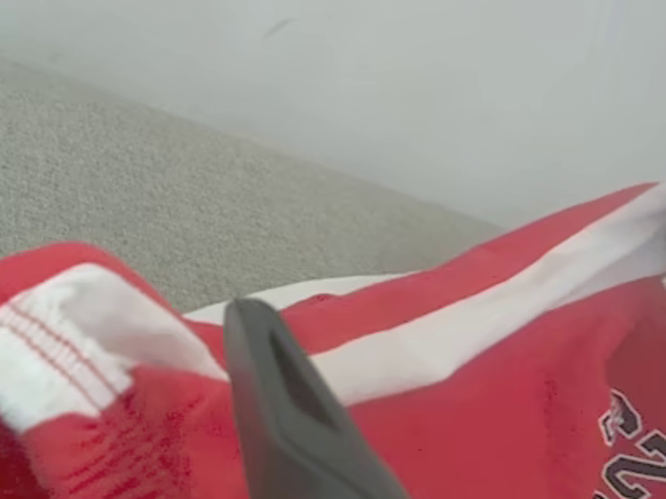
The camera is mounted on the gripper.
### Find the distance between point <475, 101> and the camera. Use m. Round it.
About 0.59 metres.

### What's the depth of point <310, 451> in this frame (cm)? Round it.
About 8 centimetres.

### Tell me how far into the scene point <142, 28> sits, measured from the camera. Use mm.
About 467 millimetres.

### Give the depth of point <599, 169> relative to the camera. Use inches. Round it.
About 26 inches.

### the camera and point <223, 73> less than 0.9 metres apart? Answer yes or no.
Yes.

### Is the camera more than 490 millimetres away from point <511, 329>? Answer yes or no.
No.

